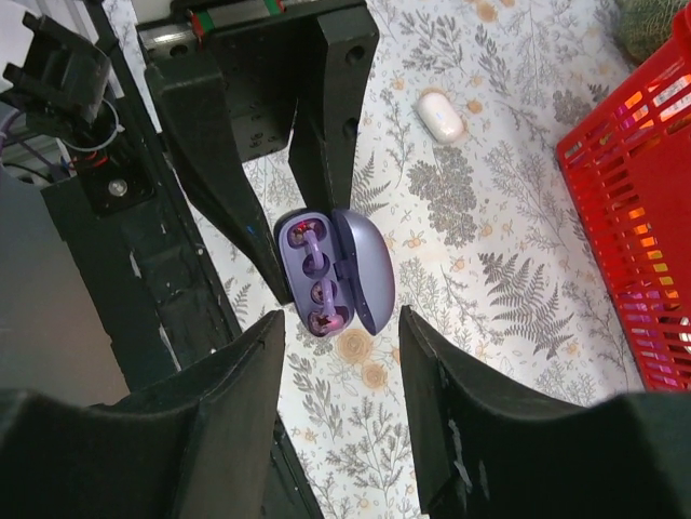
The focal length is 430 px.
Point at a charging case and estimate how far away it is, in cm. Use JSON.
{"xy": [353, 278], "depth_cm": 19.1}
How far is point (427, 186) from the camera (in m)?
0.53
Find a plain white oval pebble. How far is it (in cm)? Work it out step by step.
Location: (437, 114)
Edges: (425, 94), (455, 139)
Span in the image = sqrt((455 - 425)^2 + (139 - 94)^2) = 54 px
True span ≈ 6.7 cm
Distance from the camera = focal length * true span / span in the image = 430 * 6.7 / 54 = 53.4 cm
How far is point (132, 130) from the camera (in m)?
0.49
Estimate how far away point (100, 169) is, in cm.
47.1
